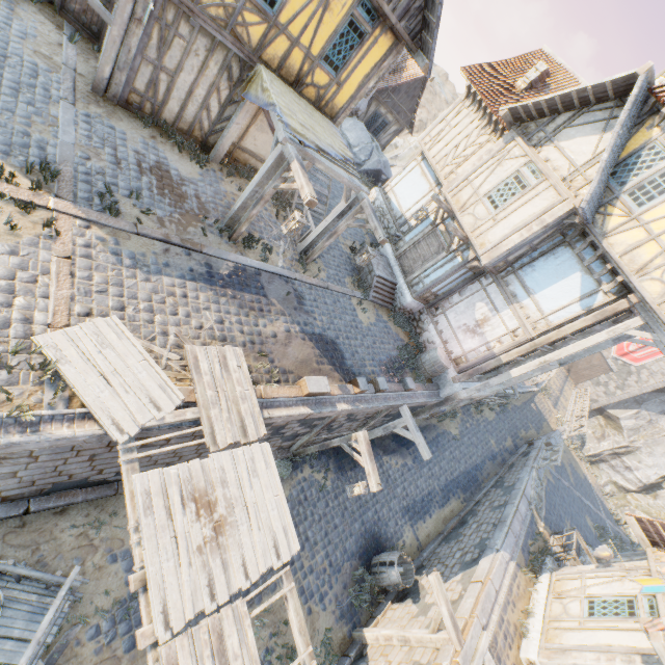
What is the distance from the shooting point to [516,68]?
14477 mm

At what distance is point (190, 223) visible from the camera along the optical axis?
8.48 metres

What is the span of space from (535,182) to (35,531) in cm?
1593

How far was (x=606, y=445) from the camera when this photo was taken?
35.9 metres

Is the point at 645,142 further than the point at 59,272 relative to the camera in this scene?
Yes

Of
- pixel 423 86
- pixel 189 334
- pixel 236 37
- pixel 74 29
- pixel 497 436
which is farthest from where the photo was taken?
pixel 423 86

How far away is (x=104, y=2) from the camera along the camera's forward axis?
866 centimetres

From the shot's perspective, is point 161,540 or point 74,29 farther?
point 74,29

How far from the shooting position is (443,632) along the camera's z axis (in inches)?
314

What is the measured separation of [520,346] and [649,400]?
37.6 metres

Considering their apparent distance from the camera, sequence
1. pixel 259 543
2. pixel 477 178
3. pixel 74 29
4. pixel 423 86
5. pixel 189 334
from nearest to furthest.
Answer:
1. pixel 259 543
2. pixel 189 334
3. pixel 74 29
4. pixel 477 178
5. pixel 423 86

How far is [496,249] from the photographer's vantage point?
1161 cm

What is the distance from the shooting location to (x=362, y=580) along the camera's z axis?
34.9 ft

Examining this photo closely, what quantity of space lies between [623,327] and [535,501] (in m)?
8.90

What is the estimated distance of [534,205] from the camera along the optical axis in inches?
432

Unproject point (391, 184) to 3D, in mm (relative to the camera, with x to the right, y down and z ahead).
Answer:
(3186, -8036, 18047)

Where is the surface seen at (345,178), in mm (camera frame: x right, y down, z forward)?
(355, -4220, 9094)

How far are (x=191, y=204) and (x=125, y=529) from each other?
7914mm

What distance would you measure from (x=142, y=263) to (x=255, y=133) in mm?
6214

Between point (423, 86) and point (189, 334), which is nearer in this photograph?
point (189, 334)

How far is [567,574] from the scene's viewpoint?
37.2 ft

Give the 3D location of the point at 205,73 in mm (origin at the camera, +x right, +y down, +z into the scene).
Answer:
(-3341, -6804, 8727)

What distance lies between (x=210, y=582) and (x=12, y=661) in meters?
3.18
